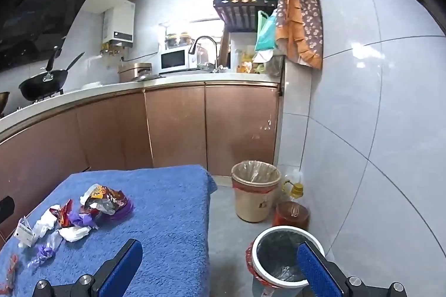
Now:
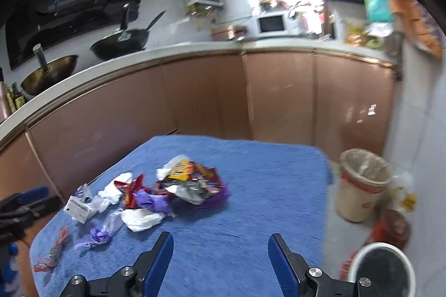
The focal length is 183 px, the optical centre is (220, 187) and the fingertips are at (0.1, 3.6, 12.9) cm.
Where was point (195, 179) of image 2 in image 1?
[108, 196]
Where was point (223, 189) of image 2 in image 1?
[128, 203]
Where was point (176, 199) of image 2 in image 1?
[97, 215]
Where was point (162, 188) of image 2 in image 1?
[86, 208]
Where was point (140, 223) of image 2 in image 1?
[74, 235]
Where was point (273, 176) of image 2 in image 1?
[165, 190]
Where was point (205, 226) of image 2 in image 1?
[120, 230]
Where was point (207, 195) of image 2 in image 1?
[118, 208]
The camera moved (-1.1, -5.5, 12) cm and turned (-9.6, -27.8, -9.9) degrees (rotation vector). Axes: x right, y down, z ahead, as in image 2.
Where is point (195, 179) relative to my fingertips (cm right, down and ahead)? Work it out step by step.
In image 1: (108, 196)
Lens distortion: large, but it has little effect on this depth
Without the rotation = (108, 196) rotated by (9.6, 27.8, 9.9) degrees = (210, 156)
Shift in y = 156 - 179 = -23 px
Pixels from centre = 156 - 187 = -31 px
Depth = (focal length · move down - pixels from centre · move ahead) / shift = (183 · (-5.5) - (-31) · 12) / (-23) = (-1006.5 - (-372)) / (-23) = -634.5 / (-23) = 27.6 cm
Right of the camera = (x - centre x) · depth / focal length = (195 - 220) · 27.6 / 183 = -3.8 cm
Down from the camera = (y - centre y) · depth / focal length = (179 - 187) · 27.6 / 183 = -1.2 cm
From the fingertips = (right, down, depth) - fingertips = (-3.8, -1.2, 27.6) - (0.1, 3.6, 12.9) = (-3.9, -4.8, 14.7) cm
Would closing now pinch that exact spot? no
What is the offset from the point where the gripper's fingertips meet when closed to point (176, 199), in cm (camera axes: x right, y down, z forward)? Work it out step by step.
In image 1: (97, 215)
Lens distortion: large, but it has little effect on this depth
Without the rotation = (97, 215) rotated by (9.6, 27.8, 9.9) degrees = (200, 171)
Shift in y = 171 - 199 = -28 px
Pixels from centre = 171 - 187 = -16 px
Depth = (focal length · move down - pixels from centre · move ahead) / shift = (183 · (-5.5) - (-16) · 12) / (-28) = (-1006.5 - (-192)) / (-28) = -814.5 / (-28) = 29.1 cm
Right of the camera ≈ -7.2 cm
Down from the camera ≈ 1.8 cm
From the fingertips = (right, down, depth) - fingertips = (-7.2, 1.8, 29.1) - (0.1, 3.6, 12.9) = (-7.3, -1.8, 16.2) cm
Would closing now pinch that exact spot? no
